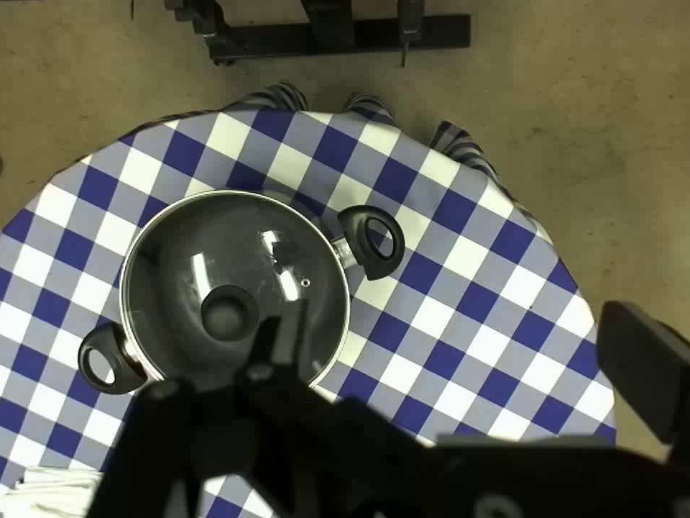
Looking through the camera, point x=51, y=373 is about 70.9 cm away.
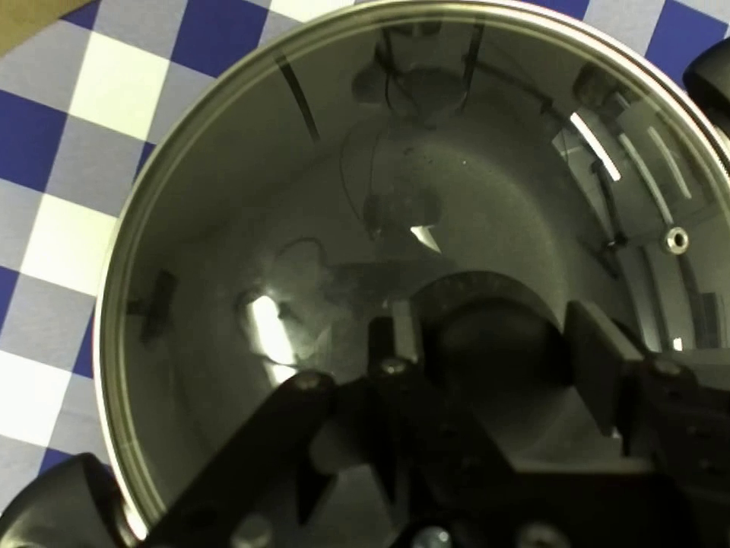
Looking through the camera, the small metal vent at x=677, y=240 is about 22.7 cm away.
